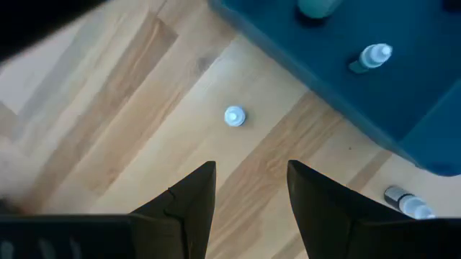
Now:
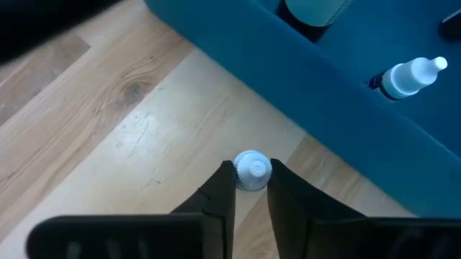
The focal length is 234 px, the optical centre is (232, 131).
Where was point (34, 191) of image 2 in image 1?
[159, 116]
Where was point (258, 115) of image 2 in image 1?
[277, 77]
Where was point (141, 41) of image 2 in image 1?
[207, 29]
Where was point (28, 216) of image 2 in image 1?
[158, 127]
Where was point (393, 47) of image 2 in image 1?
[393, 22]
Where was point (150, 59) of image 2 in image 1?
[212, 41]
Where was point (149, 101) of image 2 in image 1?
[212, 68]
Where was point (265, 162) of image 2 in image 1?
moved
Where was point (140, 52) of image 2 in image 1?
[207, 37]
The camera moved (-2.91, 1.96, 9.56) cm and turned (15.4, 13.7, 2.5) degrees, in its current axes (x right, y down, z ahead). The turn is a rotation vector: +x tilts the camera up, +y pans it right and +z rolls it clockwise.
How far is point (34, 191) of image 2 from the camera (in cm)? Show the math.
In image 1: (159, 116)
Lens distortion: small
Without the rotation = (159, 116) rotated by (-15.4, -13.7, -2.5) degrees = (89, 187)
Shift in x = 89 − 34 = 55 px
Pixels from centre = 89 − 232 = -143 px
Depth = (focal length × move right − pixels from centre × move ahead) ÷ shift = (234 × (-2.91) − (-143) × 9.56) ÷ 55 = (-680.94 − (-1367.08)) ÷ 55 = 686.14 ÷ 55 = 12.5 cm
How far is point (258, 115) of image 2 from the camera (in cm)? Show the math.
In image 1: (277, 77)
Lens distortion: small
Without the rotation = (277, 77) rotated by (-15.4, -13.7, -2.5) degrees = (219, 141)
Shift in x = 219 − 258 = -39 px
Pixels from centre = 219 − 232 = -13 px
Depth = (focal length × move right − pixels from centre × move ahead) ÷ shift = (234 × (-2.91) − (-13) × 9.56) ÷ (-39) = (-680.94 − (-124.28)) ÷ (-39) = -556.66 ÷ (-39) = 14.3 cm
